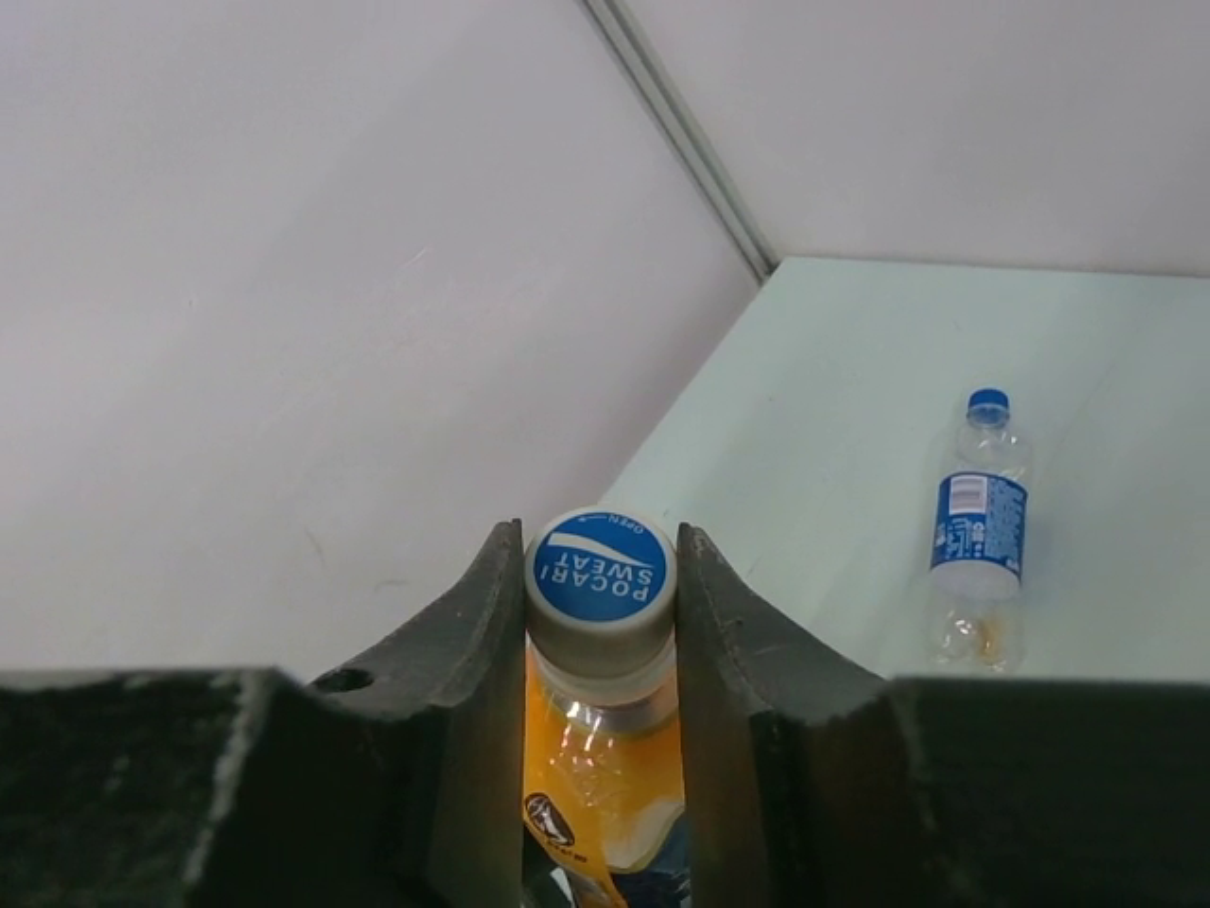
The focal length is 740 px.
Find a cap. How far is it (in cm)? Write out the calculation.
Pixel: (598, 562)
Opposite edges: (601, 507), (601, 691)
Size in pixels = 691 − 507 = 184 px
Actual size ≈ 3.2 cm
Distance = focal length × actual size ÷ size in pixels = 740 × 3.2 ÷ 184 = 12.9 cm
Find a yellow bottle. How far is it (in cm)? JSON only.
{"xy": [602, 789], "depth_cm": 15.4}
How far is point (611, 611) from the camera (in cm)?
12.1
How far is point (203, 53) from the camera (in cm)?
59.5
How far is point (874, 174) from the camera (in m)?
0.73
